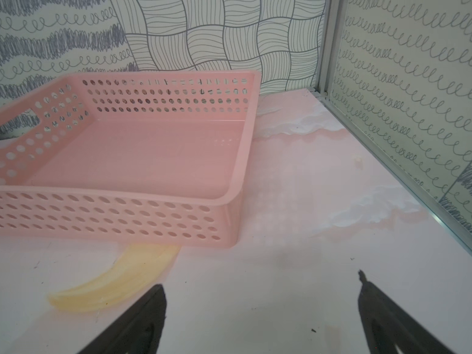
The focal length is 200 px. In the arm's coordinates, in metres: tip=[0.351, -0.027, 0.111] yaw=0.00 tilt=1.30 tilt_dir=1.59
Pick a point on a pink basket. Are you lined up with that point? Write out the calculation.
Pink basket: pixel (97, 214)
Spot straight below the gripper: (265, 349)
Error right in the image ≈ -0.158 m
Error up in the image ≈ 0.086 m
Image right, in the arm's axes = (cos(yaw), sin(yaw)) = (cos(0.00), sin(0.00)) = (1.000, 0.000)
Image up, in the arm's axes = (-sin(yaw), cos(yaw)) = (0.000, 1.000)
Move = error right × image right + error up × image up = -0.158 × (1.000, 0.000) + 0.086 × (0.000, 1.000) = (-0.158, 0.086) m
Goal = tip + move = (0.351, -0.027) + (-0.158, 0.086) = (0.193, 0.059) m
Distance to move = √((-0.158)² + 0.086²) = 0.180 m
Lined up (within 0.02 m)? 0.180 ≥ 0.02, so no
